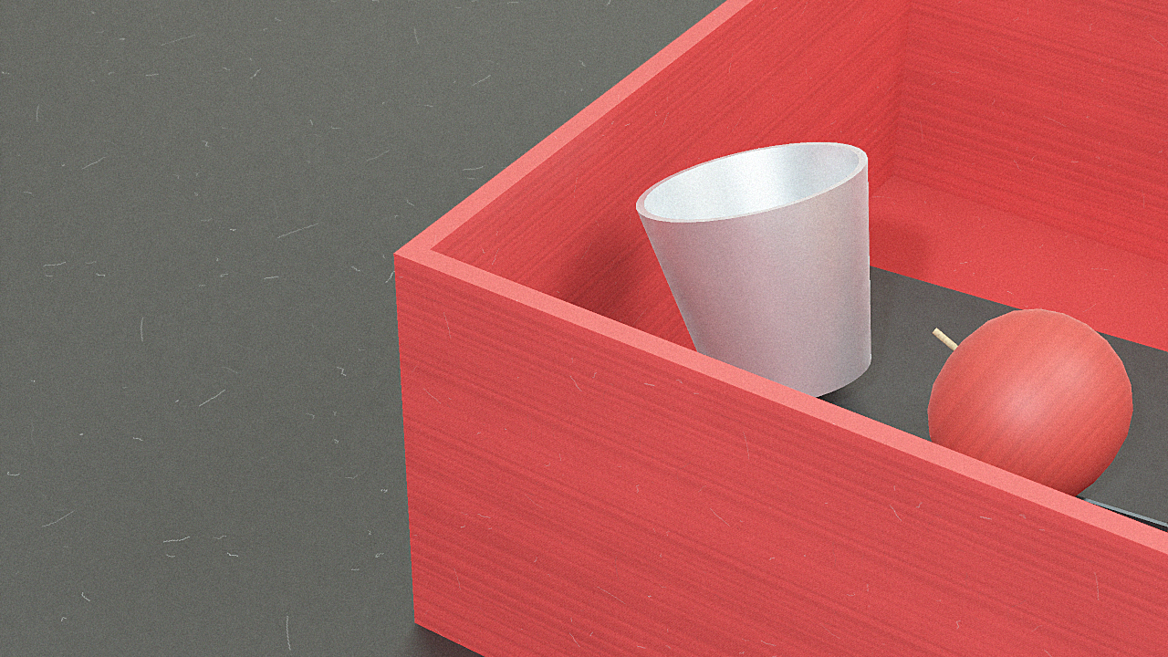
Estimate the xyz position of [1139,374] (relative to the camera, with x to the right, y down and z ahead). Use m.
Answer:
(0.218, 0.018, 0.813)

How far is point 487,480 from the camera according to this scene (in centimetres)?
72.6

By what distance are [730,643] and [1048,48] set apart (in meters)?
0.397

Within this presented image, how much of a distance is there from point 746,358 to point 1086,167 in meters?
0.317

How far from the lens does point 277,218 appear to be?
102.3 centimetres

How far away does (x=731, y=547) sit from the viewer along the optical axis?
2.209 ft

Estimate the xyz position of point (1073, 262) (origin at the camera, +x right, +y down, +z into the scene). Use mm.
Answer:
(234, -32, 991)

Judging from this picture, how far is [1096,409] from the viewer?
2.275ft

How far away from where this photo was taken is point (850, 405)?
0.777 m

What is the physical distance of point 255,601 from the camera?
2.633 feet

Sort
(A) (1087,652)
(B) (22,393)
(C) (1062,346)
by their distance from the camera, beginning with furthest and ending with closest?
1. (B) (22,393)
2. (C) (1062,346)
3. (A) (1087,652)

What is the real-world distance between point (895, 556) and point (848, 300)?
0.133m

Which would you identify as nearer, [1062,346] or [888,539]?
[888,539]

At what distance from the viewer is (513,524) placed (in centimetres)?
73.0

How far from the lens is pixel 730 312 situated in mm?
735

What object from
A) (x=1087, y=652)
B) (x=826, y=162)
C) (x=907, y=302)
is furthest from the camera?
(x=907, y=302)

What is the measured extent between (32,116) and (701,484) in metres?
0.571

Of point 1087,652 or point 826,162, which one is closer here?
point 1087,652

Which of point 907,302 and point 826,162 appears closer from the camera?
point 826,162

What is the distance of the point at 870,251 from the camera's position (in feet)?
3.273

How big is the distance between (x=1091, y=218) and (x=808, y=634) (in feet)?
1.314

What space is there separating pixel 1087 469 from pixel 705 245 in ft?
0.493

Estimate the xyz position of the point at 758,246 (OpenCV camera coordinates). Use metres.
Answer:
(0.060, -0.028, 0.718)
